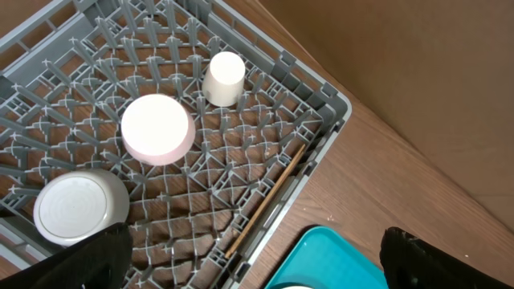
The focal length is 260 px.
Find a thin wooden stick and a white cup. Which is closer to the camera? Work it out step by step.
Thin wooden stick: at (295, 160), depth ≈ 50.8 cm
White cup: at (157, 123), depth ≈ 40.1 cm
Compare the depths: 40.1 < 50.8
Answer: white cup
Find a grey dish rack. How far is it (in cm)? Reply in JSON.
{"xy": [132, 48], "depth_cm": 48.1}
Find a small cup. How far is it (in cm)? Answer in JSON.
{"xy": [83, 204], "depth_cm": 35.2}
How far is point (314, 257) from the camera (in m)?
0.497
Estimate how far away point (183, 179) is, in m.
0.468
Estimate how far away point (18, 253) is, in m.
0.332
